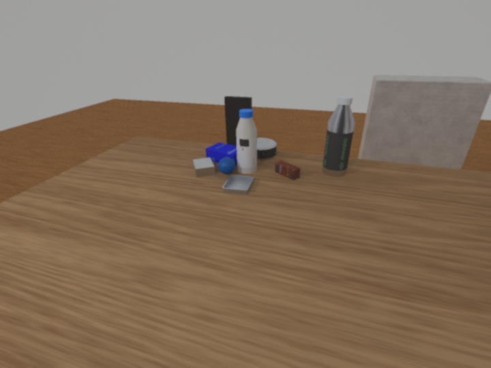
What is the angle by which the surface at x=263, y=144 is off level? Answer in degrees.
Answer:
1°
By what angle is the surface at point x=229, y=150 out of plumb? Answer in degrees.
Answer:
90°
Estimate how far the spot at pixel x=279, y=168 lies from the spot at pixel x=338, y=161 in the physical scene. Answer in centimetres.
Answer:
13.0 cm
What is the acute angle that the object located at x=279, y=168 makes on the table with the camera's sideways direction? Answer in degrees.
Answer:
50°
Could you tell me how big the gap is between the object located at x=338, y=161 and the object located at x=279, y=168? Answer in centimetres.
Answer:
6.4 cm
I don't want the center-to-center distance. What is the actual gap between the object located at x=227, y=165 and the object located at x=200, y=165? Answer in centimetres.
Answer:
0.8 cm
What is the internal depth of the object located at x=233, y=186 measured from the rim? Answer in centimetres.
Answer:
0.8 cm
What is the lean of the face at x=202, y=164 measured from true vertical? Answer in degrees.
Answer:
89°
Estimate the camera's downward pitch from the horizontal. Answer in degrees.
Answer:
28°
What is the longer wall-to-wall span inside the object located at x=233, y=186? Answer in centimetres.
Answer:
6.1 cm
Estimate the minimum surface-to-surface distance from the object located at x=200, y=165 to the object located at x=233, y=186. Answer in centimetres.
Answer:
4.4 cm
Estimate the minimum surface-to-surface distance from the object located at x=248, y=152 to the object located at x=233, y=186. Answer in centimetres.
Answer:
2.9 cm
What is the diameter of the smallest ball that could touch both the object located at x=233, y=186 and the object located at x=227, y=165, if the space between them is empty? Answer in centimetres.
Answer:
1.1 cm
